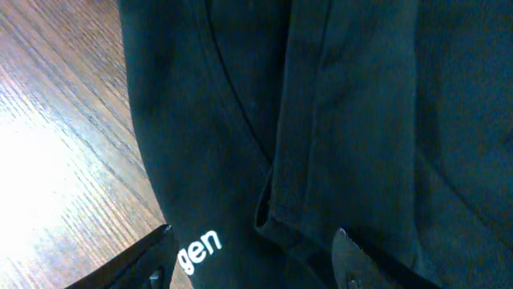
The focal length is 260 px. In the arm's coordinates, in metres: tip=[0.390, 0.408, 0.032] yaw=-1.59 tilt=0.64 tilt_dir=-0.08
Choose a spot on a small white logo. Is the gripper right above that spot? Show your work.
Small white logo: pixel (191, 256)
Spot straight below the gripper: (251, 230)
Error right in the picture ≈ -0.028 m
Error up in the picture ≈ -0.012 m
Picture right, in the arm's axes = (cos(yaw), sin(yaw)) = (cos(-1.59), sin(-1.59)) = (-0.019, -1.000)
Picture up, in the arm's axes = (-sin(yaw), cos(yaw)) = (1.000, -0.019)
Move = error right · picture right + error up · picture up = -0.028 · (-0.019, -1.000) + (-0.012) · (1.000, -0.019) = (-0.011, 0.028) m
New position = tip + move = (0.390, 0.408) + (-0.011, 0.028) = (0.379, 0.436) m
Length of the move = √((-0.011)² + 0.028²) = 0.030 m
Lined up (within 0.02 m)? 0.030 ≥ 0.02, so no
